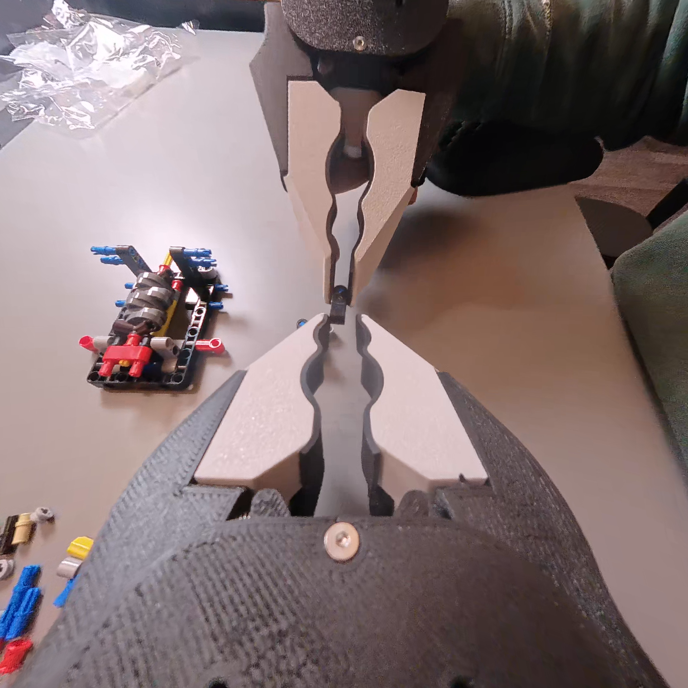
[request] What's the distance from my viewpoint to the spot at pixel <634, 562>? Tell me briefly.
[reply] 13.8 cm or so.
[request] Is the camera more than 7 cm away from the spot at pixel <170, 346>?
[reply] yep
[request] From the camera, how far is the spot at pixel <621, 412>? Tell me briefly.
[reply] Its depth is about 17.4 cm.
